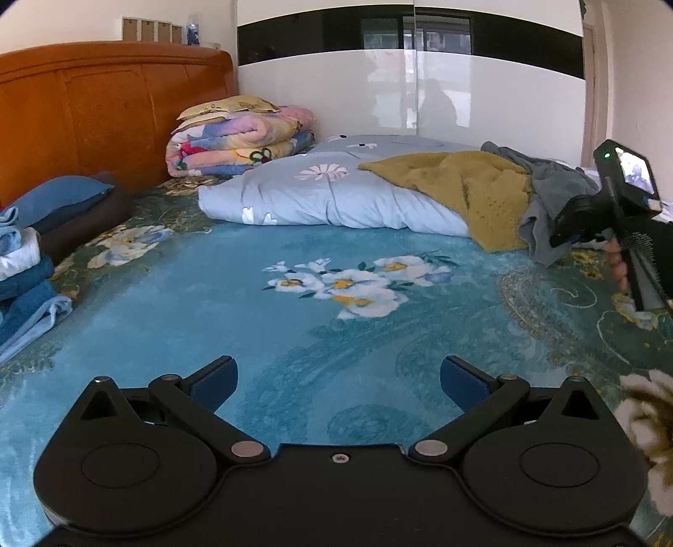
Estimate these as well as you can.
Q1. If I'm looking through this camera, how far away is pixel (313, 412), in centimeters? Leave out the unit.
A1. 21.0

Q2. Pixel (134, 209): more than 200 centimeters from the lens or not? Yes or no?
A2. No.

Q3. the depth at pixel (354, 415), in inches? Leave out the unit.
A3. 8.1

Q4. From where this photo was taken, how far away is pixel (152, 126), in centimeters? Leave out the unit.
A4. 88.0

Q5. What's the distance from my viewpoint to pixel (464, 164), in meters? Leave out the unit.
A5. 0.592

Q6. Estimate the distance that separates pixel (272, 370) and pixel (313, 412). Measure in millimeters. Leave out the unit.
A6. 57

